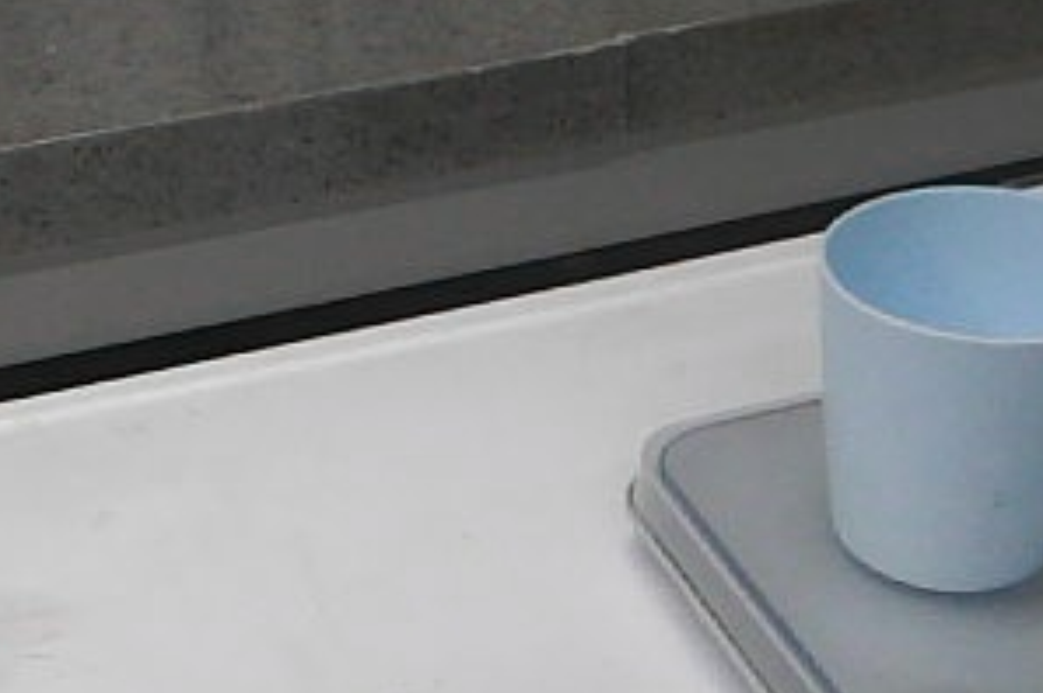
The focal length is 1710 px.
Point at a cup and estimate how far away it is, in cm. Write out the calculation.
Position in the image: (985, 302)
Opposite edges: (988, 190), (988, 589)
Span in the image = 589 - 190 = 399 px
Actual span ≈ 10.0 cm
Depth = focal length × actual span / span in the image = 1710 × 10.0 / 399 = 42.9 cm
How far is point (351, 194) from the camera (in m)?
0.614
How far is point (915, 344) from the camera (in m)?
0.388
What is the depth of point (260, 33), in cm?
63.2
